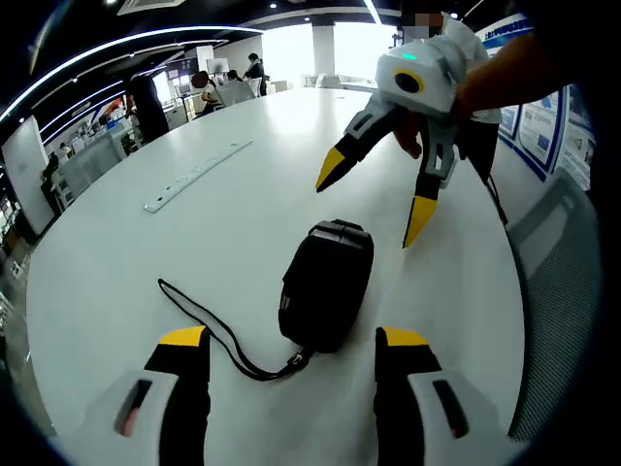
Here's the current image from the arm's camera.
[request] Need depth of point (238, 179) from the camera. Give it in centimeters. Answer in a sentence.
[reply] The camera sees point (238, 179) at a depth of 33.0 cm.
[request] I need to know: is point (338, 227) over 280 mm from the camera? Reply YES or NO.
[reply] NO
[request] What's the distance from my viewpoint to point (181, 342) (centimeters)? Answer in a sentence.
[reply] In this image, the depth of point (181, 342) is roughly 8.0 cm.
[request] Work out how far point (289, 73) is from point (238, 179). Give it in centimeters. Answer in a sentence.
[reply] The 3D distance between point (289, 73) and point (238, 179) comes to 585.8 cm.
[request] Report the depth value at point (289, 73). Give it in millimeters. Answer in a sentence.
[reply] The distance between the lens and point (289, 73) is 4280 mm.
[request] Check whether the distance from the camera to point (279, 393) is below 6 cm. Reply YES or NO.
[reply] NO
